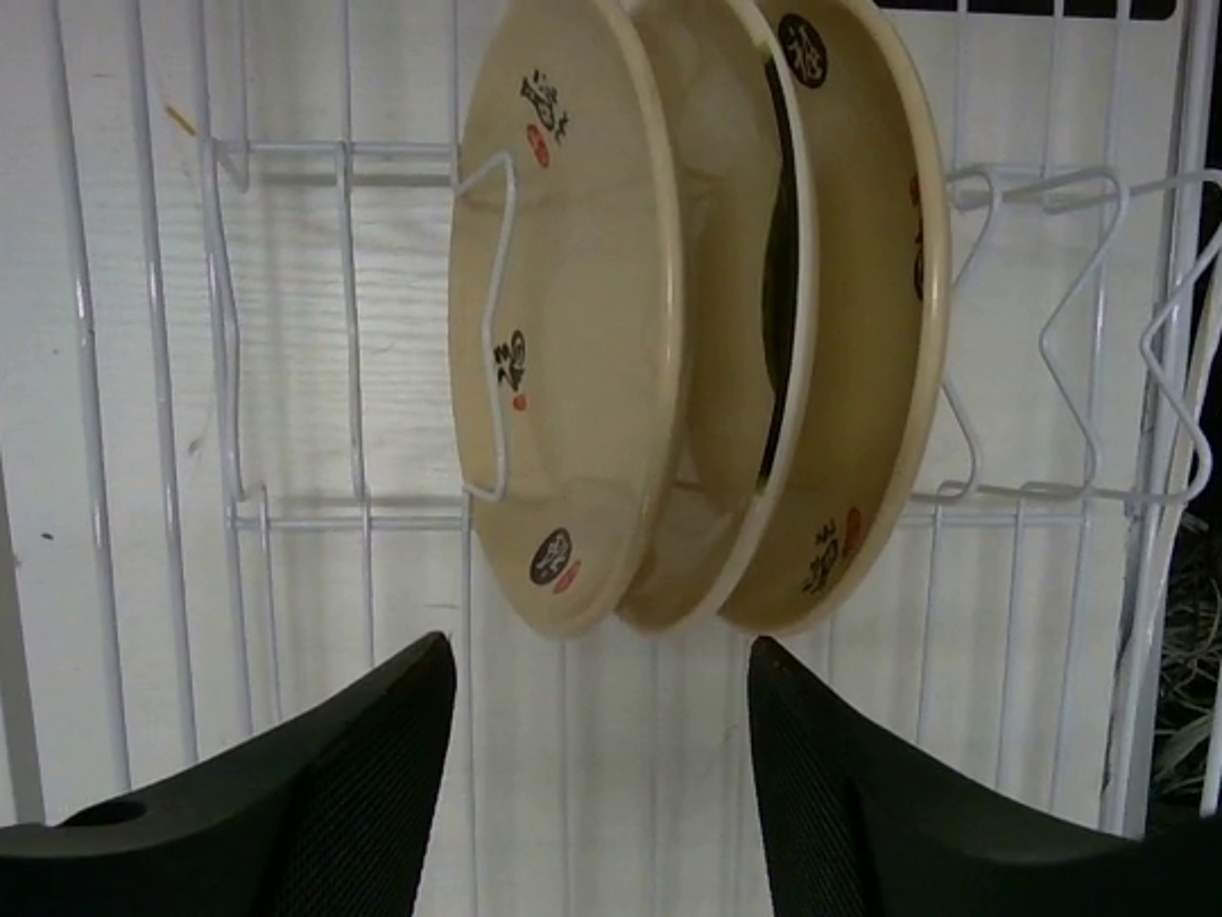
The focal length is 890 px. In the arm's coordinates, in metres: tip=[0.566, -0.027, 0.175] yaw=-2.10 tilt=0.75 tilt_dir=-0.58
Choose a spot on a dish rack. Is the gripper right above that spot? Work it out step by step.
Dish rack: at (243, 164)
Going straight down, the gripper lands at: (599, 609)
Error right in the picture ≈ -0.112 m
Error up in the picture ≈ 0.120 m
Picture right, in the arm's axes = (cos(yaw), sin(yaw)) = (cos(-2.10), sin(-2.10)) = (-0.505, -0.863)
Picture up, in the arm's axes = (-sin(yaw), cos(yaw)) = (0.863, -0.505)
Move = error right · picture right + error up · picture up = -0.112 · (-0.505, -0.863) + 0.120 · (0.863, -0.505) = (0.160, 0.036) m
New position = tip + move = (0.566, -0.027) + (0.160, 0.036) = (0.726, 0.009) m
Length of the move = √(0.160² + 0.036²) = 0.164 m
Lined up (within 0.02 m)? 0.164 ≥ 0.02, so no
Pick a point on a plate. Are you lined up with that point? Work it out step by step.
Plate: at (861, 96)
Going straight down, the gripper lands at: (599, 609)
Error right in the picture ≈ 0.051 m
Error up in the picture ≈ 0.104 m
Picture right, in the arm's axes = (cos(yaw), sin(yaw)) = (cos(-2.10), sin(-2.10)) = (-0.505, -0.863)
Picture up, in the arm's axes = (-sin(yaw), cos(yaw)) = (0.863, -0.505)
Move = error right · picture right + error up · picture up = 0.051 · (-0.505, -0.863) + 0.104 · (0.863, -0.505) = (0.064, -0.097) m
New position = tip + move = (0.566, -0.027) + (0.064, -0.097) = (0.630, -0.124) m
Length of the move = √(0.064² + (-0.097)²) = 0.116 m
Lined up (within 0.02 m)? 0.116 ≥ 0.02, so no
